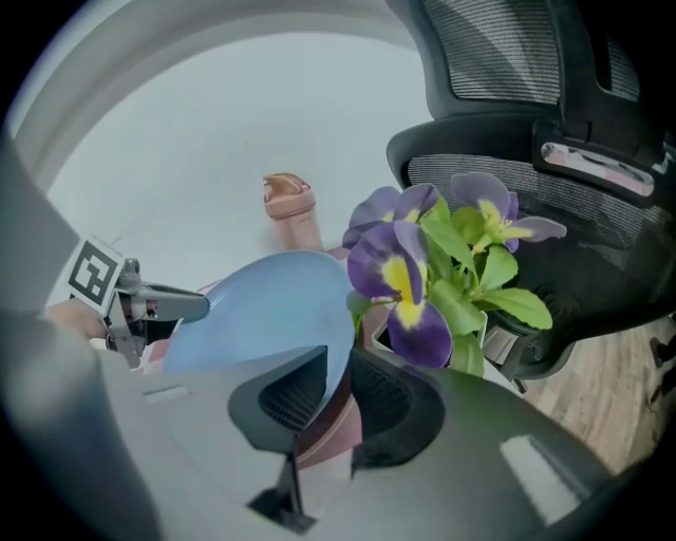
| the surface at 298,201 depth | 9 in |
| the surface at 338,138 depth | 13 in |
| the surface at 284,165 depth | 13 in |
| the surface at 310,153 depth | 13 in |
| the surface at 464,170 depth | 5 in |
